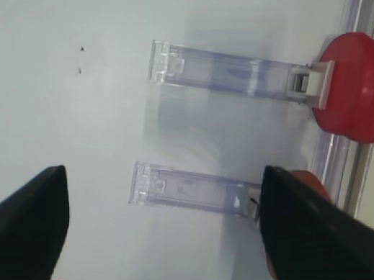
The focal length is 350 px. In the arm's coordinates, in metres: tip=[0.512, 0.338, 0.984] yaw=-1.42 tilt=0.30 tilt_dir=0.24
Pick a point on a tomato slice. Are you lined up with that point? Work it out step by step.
Tomato slice: at (357, 96)
Going straight down, the gripper lands at: (166, 112)
Gap right in the picture ≈ 0.131 m
Gap up in the picture ≈ 0.019 m
Picture right, in the arm's axes = (cos(yaw), sin(yaw)) = (cos(-1.42), sin(-1.42)) = (0.150, -0.989)
Picture up, in the arm's axes = (-sin(yaw), cos(yaw)) = (0.989, 0.150)
Move = gap right × picture right + gap up × picture up = 0.131 × (0.150, -0.989) + 0.019 × (0.989, 0.150) = (0.038, -0.127) m
New position = tip + move = (0.512, 0.338) + (0.038, -0.127) = (0.550, 0.211) m
Distance to move = √(0.038² + (-0.127)²) = 0.133 m
Lined up (within 0.02 m)? 0.133 ≥ 0.02, so no
